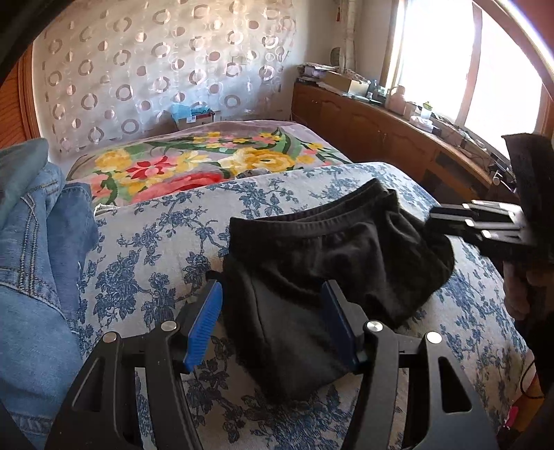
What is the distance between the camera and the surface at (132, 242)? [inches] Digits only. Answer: 6.7
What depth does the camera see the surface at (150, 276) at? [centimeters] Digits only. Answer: 15.1
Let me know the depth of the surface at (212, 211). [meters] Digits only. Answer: 0.208
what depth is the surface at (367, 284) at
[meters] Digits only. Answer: 0.150
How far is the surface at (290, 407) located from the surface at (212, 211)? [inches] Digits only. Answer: 7.2
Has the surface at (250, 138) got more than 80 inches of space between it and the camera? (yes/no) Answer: no
